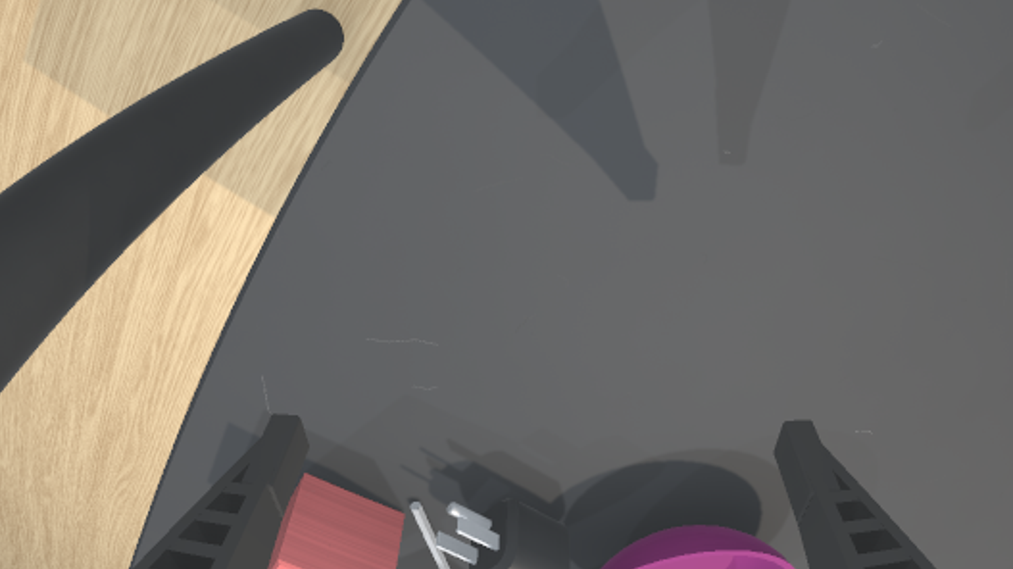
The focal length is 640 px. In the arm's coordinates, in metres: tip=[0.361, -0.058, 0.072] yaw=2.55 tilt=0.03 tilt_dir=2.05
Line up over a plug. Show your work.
Plug: pixel (512, 552)
Where the gripper would land: (538, 299)
Error right in the picture ≈ -0.009 m
Error up in the picture ≈ -0.087 m
Picture right, in the arm's axes = (cos(yaw), sin(yaw)) = (cos(2.55), sin(2.55)) = (-0.830, 0.558)
Picture up, in the arm's axes = (-sin(yaw), cos(yaw)) = (-0.558, -0.830)
Move = error right × picture right + error up × picture up = -0.009 × (-0.830, 0.558) + (-0.087) × (-0.558, -0.830) = (0.056, 0.067) m
Goal = tip + move = (0.361, -0.058) + (0.056, 0.067) = (0.417, 0.009) m
Length of the move = √(0.056² + 0.067²) = 0.087 m
Lined up to begin with (within 0.02 m)? 0.087 ≥ 0.02, so no
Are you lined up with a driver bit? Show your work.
Driver bit: pixel (437, 554)
Where the gripper would land: (538, 299)
Error right in the picture ≈ -0.041 m
Error up in the picture ≈ -0.127 m
Picture right, in the arm's axes = (cos(yaw), sin(yaw)) = (cos(2.55), sin(2.55)) = (-0.830, 0.558)
Picture up, in the arm's axes = (-sin(yaw), cos(yaw)) = (-0.558, -0.830)
Move = error right × picture right + error up × picture up = -0.041 × (-0.830, 0.558) + (-0.127) × (-0.558, -0.830) = (0.105, 0.083) m
Goal = tip + move = (0.361, -0.058) + (0.105, 0.083) = (0.466, 0.025) m
Length of the move = √(0.105² + 0.083²) = 0.134 m
Lined up (within 0.02 m)? 0.134 ≥ 0.02, so no
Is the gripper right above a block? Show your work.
Block: pixel (333, 556)
Where the gripper would land: (538, 299)
Error right in the picture ≈ -0.072 m
Error up in the picture ≈ -0.090 m
Picture right, in the arm's axes = (cos(yaw), sin(yaw)) = (cos(2.55), sin(2.55)) = (-0.830, 0.558)
Picture up, in the arm's axes = (-sin(yaw), cos(yaw)) = (-0.558, -0.830)
Move = error right × picture right + error up × picture up = -0.072 × (-0.830, 0.558) + (-0.090) × (-0.558, -0.830) = (0.110, 0.035) m
Goal = tip + move = (0.361, -0.058) + (0.110, 0.035) = (0.471, -0.023) m
Length of the move = √(0.110² + 0.035²) = 0.115 m
Lined up (within 0.02 m)? 0.115 ≥ 0.02, so no
